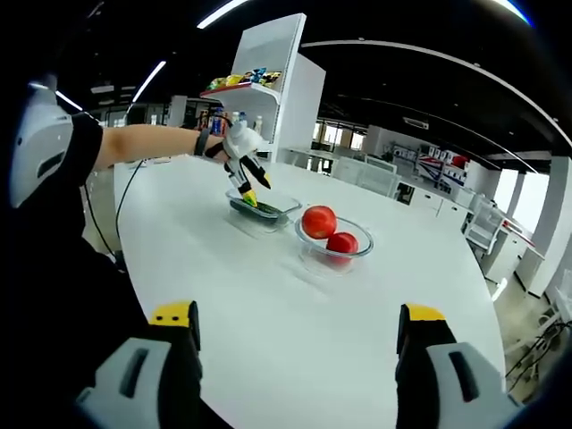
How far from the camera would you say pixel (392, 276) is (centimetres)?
37.6 cm
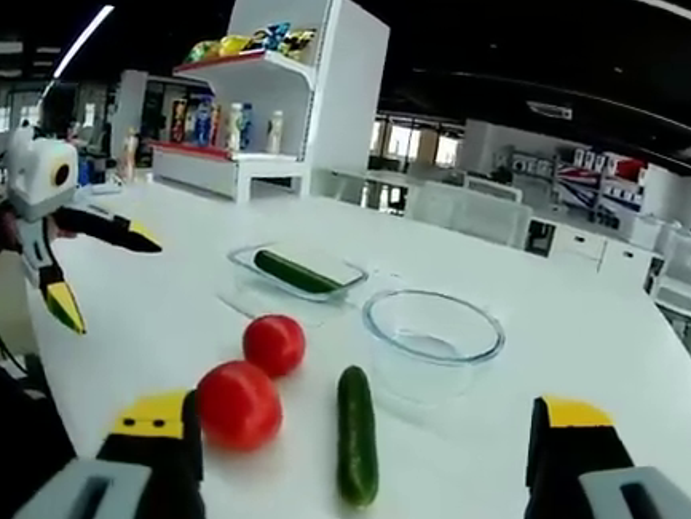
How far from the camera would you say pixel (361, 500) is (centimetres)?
19.3 cm
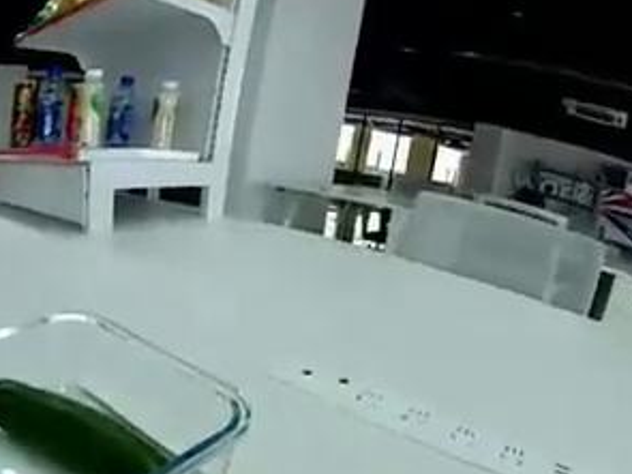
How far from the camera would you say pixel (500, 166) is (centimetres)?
546.4 cm
